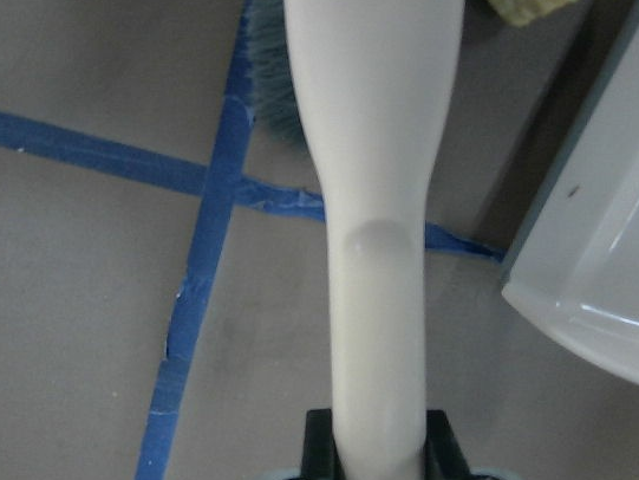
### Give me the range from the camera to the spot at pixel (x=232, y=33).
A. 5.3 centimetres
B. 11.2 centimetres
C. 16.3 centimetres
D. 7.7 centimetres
C

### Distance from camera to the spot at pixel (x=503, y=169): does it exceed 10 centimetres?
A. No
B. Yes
B

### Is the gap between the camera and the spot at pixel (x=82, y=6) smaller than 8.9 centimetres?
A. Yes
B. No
B

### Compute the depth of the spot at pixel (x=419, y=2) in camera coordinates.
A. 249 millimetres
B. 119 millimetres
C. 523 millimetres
B

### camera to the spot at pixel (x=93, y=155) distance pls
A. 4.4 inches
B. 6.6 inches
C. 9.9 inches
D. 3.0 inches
B

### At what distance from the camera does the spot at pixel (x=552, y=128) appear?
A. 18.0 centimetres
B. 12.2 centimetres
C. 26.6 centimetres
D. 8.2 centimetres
A

